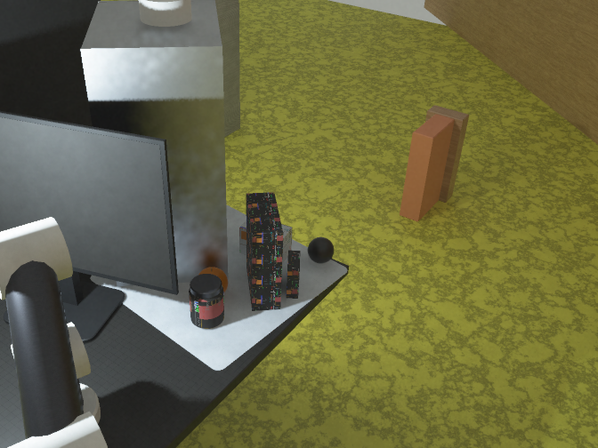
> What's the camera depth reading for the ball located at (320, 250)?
The camera is separated from the ball located at (320, 250) by 1.53 m.
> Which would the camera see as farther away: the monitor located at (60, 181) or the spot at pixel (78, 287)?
Of the monitor located at (60, 181) and the spot at pixel (78, 287), the more remote from the camera is the spot at pixel (78, 287).
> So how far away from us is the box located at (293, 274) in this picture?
The camera is separated from the box located at (293, 274) by 1.42 m.
